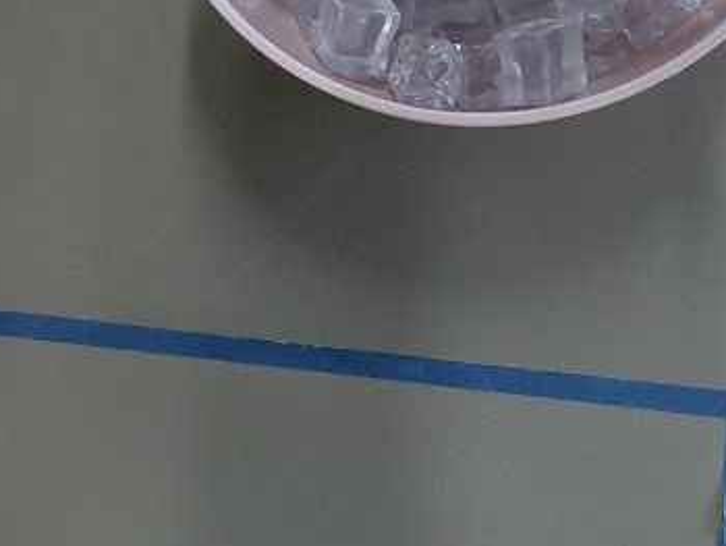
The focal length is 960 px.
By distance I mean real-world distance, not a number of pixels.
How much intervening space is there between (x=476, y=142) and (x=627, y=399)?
110mm

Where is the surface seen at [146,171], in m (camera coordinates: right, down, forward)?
(-0.084, -0.039, 0.371)

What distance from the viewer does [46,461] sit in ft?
1.223

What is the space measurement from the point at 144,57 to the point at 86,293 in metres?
0.095

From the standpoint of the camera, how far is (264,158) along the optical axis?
0.367 meters

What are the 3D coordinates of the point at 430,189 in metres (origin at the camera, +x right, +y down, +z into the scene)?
(0.025, -0.031, 0.361)

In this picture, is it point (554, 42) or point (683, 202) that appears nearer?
point (554, 42)

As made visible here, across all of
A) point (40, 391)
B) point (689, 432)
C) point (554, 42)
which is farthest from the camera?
point (40, 391)

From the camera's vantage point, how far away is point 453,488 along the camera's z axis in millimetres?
358

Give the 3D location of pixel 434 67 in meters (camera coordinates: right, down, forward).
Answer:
(0.023, -0.067, 0.311)

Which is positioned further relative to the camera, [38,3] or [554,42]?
[38,3]

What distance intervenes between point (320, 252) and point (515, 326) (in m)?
0.078

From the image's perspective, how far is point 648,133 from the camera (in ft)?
1.160

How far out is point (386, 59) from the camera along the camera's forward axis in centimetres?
31.3

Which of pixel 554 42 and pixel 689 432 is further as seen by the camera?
pixel 689 432

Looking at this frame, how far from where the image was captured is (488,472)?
1.170ft

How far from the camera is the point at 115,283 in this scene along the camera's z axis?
0.372 meters

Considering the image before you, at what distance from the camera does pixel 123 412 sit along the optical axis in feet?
1.215

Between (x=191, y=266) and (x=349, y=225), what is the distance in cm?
6.3

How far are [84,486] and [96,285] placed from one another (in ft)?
0.254

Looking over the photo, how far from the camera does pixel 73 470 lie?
1.219ft

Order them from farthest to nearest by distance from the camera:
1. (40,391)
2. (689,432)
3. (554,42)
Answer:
1. (40,391)
2. (689,432)
3. (554,42)

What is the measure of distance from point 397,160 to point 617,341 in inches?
4.16
